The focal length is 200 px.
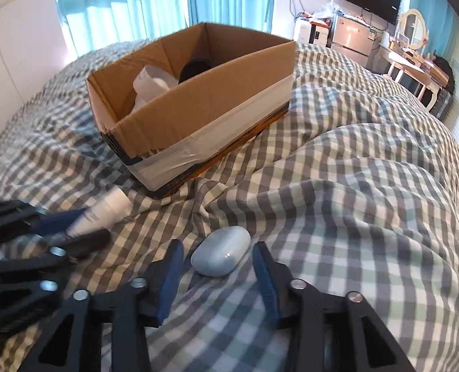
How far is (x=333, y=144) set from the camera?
19.4cm

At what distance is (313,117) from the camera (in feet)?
0.79

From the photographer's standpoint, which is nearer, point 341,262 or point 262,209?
point 341,262

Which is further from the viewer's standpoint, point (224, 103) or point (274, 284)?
point (224, 103)

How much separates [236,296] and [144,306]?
2.49 inches

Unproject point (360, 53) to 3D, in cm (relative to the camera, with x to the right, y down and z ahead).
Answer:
(121.0, -122.0, 121.7)

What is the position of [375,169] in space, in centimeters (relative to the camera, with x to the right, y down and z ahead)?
(14.6, -1.8, 16.0)

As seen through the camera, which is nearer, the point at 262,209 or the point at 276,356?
the point at 276,356

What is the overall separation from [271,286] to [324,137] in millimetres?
185

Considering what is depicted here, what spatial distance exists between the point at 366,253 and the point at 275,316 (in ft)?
0.26

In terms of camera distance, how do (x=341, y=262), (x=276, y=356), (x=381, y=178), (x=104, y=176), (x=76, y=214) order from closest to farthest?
(x=276, y=356)
(x=341, y=262)
(x=76, y=214)
(x=381, y=178)
(x=104, y=176)

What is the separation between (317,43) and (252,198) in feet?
5.93

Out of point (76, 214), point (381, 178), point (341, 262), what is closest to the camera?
point (341, 262)

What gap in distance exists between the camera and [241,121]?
0.20 meters

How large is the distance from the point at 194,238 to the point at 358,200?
14.5 cm

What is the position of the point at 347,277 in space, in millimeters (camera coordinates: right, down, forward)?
(66, 49, 88)

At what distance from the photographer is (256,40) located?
0.689ft

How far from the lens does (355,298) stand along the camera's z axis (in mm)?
63

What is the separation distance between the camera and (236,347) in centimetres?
7.5

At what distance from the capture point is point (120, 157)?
0.460 ft

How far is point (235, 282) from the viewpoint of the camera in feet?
0.41

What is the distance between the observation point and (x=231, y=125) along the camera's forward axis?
19.3 centimetres
